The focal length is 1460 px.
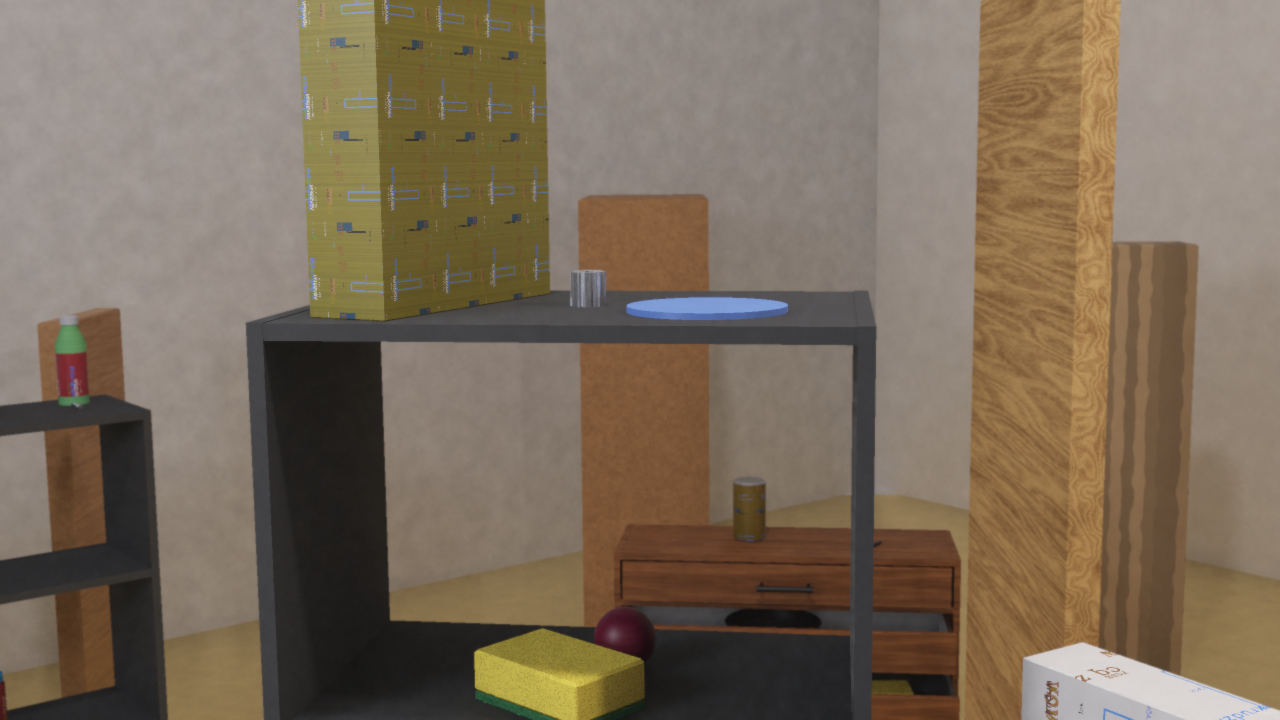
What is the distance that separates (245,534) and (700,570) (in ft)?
5.387

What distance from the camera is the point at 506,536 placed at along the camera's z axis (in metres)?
4.516

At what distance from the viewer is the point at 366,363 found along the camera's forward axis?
1055 mm

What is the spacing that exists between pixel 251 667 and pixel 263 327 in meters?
2.985

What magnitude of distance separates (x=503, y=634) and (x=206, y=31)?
10.039 feet

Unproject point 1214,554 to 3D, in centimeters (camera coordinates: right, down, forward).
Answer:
(175.4, 59.4, 446.8)

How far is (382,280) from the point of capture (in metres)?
0.862

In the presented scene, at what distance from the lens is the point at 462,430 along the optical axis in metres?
4.377

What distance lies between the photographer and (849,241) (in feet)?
17.509

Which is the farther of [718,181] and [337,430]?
[718,181]

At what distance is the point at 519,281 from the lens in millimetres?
997

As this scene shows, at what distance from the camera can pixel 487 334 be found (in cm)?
84.6

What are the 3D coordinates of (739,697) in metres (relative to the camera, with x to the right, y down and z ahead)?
(0.065, 0.219, 0.949)

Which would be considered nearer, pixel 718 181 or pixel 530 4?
pixel 530 4

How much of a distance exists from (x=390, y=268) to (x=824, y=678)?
1.308ft

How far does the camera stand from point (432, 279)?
906 millimetres

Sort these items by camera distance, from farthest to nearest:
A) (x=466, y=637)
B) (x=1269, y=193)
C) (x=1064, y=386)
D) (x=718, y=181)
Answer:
1. (x=718, y=181)
2. (x=1269, y=193)
3. (x=1064, y=386)
4. (x=466, y=637)
